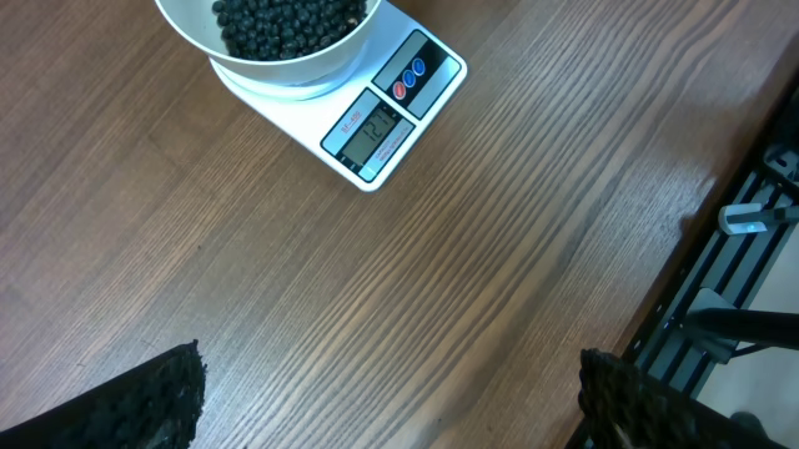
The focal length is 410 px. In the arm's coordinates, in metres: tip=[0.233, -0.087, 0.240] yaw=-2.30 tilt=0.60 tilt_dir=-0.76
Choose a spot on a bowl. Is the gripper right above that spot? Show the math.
Bowl: at (312, 62)
Where the gripper would land: (392, 309)
Gap right in the picture ≈ -0.056 m
Gap up in the picture ≈ 0.168 m
Picture right, in the arm's axes = (cos(yaw), sin(yaw)) = (cos(-2.30), sin(-2.30)) = (-0.666, -0.746)
Picture up, in the arm's axes = (-sin(yaw), cos(yaw)) = (0.746, -0.666)
Move = gap right × picture right + gap up × picture up = -0.056 × (-0.666, -0.746) + 0.168 × (0.746, -0.666) = (0.163, -0.070) m
New position = tip + move = (0.233, -0.087) + (0.163, -0.070) = (0.396, -0.157) m
Distance to move = √(0.163² + (-0.070)²) = 0.177 m
Lined up (within 0.02 m)? 0.177 ≥ 0.02, so no
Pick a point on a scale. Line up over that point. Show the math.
Scale: at (356, 114)
Where the gripper would land: (392, 309)
Gap right in the picture ≈ -0.033 m
Gap up in the picture ≈ 0.163 m
Picture right, in the arm's axes = (cos(yaw), sin(yaw)) = (cos(-2.30), sin(-2.30)) = (-0.666, -0.746)
Picture up, in the arm's axes = (-sin(yaw), cos(yaw)) = (0.746, -0.666)
Move = gap right × picture right + gap up × picture up = -0.033 × (-0.666, -0.746) + 0.163 × (0.746, -0.666) = (0.144, -0.084) m
New position = tip + move = (0.233, -0.087) + (0.144, -0.084) = (0.377, -0.171) m
Distance to move = √(0.144² + (-0.084)²) = 0.167 m
Lined up before moving (within 0.02 m)? 0.167 ≥ 0.02, so no
